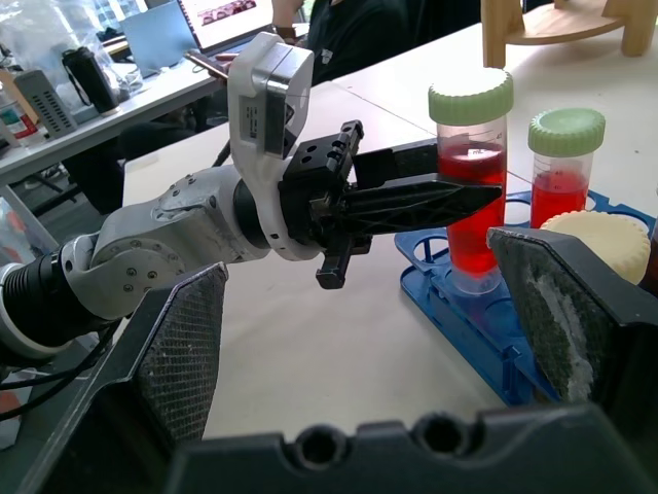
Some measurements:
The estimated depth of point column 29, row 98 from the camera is 1012 mm.
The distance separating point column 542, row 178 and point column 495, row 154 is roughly 58 mm.
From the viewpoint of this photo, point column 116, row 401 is 59 mm away.
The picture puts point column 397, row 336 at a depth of 272 mm.
